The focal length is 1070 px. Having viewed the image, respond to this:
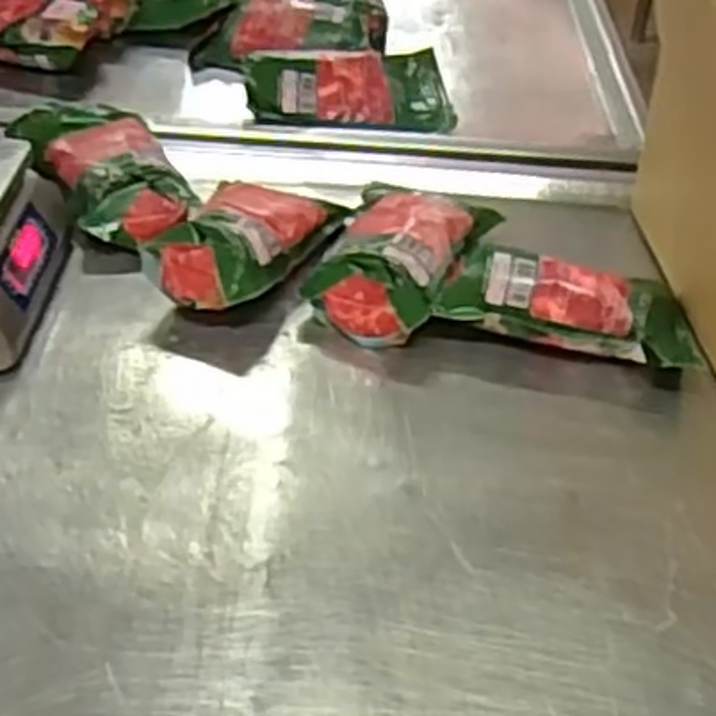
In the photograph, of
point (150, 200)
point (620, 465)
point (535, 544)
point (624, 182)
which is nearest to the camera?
point (535, 544)

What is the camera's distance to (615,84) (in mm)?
1465

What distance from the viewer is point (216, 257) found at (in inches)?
38.79

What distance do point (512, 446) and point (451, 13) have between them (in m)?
0.981

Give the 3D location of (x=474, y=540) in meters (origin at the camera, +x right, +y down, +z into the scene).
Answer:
(0.092, 0.143, 0.833)

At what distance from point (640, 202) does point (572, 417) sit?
32.8 cm

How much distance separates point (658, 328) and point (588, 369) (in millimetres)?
85

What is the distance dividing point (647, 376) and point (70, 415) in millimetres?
532

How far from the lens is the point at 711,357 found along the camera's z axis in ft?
3.455

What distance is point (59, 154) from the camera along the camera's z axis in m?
1.189

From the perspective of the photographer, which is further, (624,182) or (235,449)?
(624,182)

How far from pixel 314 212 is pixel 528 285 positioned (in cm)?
23.5

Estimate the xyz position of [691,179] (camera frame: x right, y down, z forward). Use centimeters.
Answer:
(32.6, -17.5, 103.9)

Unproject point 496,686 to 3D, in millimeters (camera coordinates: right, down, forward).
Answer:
(97, 230, 742)

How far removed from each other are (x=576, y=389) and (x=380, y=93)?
529mm

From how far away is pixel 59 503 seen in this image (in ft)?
2.784

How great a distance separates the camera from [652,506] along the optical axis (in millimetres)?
894

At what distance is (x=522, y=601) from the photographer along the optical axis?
0.796 metres

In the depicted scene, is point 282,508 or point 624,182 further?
point 624,182

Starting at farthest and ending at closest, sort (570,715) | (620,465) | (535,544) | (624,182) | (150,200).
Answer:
(624,182), (150,200), (620,465), (535,544), (570,715)

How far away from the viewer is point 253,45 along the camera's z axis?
1450mm

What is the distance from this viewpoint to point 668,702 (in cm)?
74.7

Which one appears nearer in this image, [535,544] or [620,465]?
[535,544]
